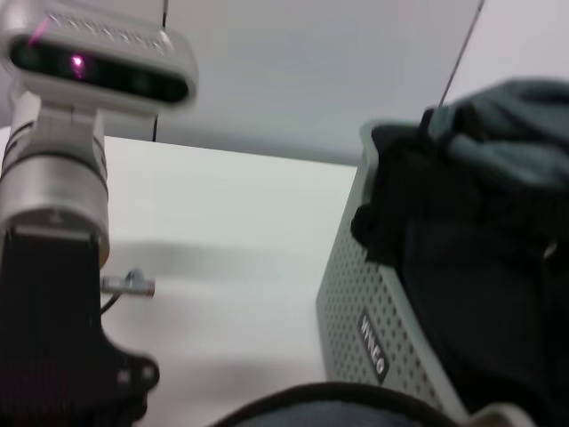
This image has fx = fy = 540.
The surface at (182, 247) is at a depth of 55.3cm.
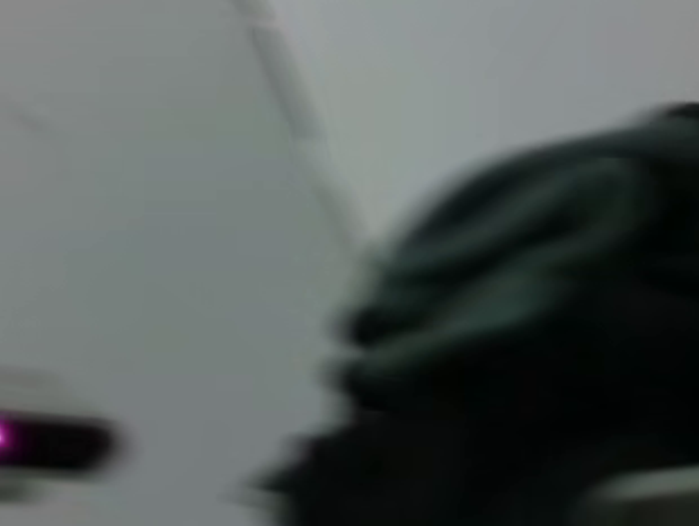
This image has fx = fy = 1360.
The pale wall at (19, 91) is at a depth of 81.9cm.
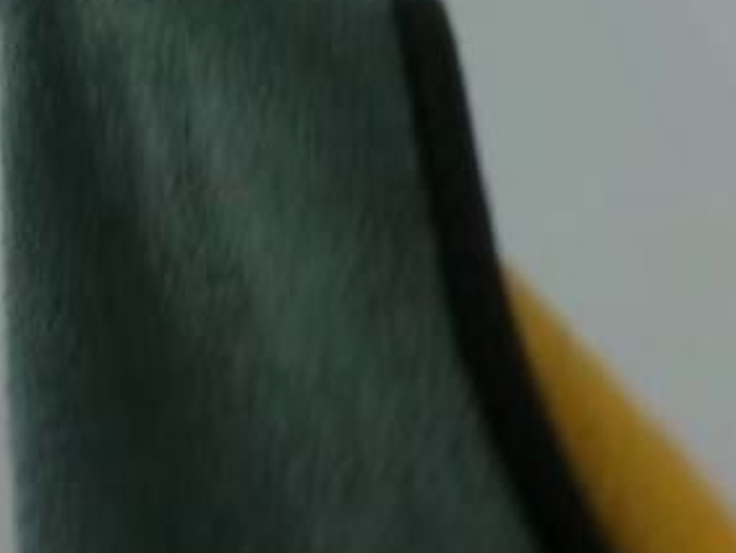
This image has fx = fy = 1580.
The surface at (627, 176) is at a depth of 82.5cm.
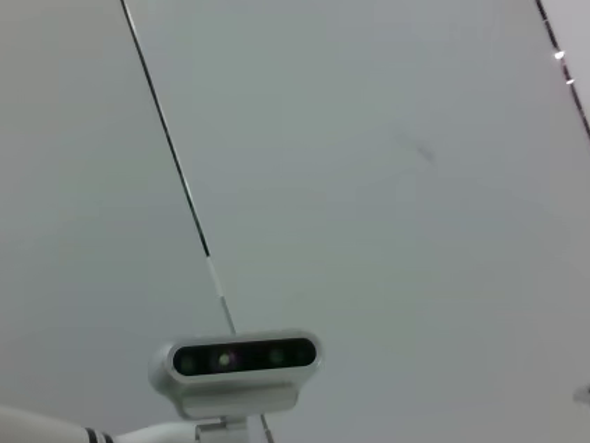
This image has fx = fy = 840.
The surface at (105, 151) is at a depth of 77.5cm.
